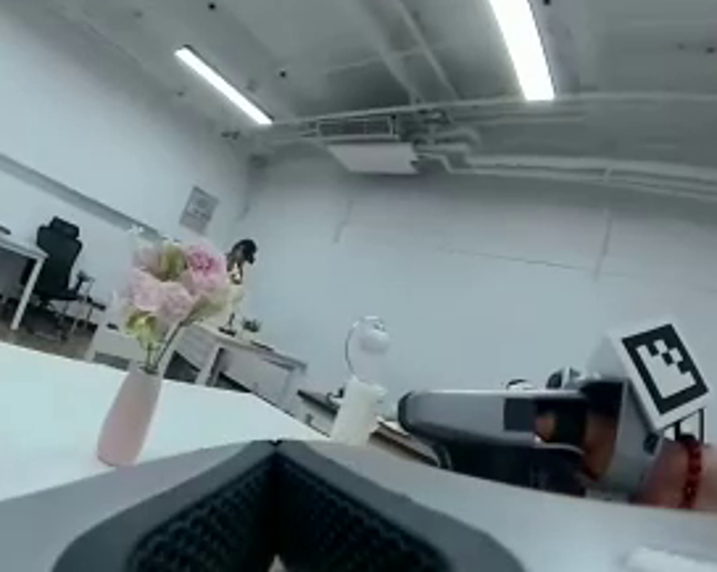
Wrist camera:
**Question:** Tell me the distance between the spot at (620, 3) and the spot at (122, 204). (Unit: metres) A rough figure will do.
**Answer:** It's about 5.0 m.

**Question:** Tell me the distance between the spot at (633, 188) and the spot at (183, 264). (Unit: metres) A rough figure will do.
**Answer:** It's about 3.4 m.

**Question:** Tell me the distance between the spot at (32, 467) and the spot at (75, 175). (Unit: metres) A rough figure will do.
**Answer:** It's about 4.4 m.

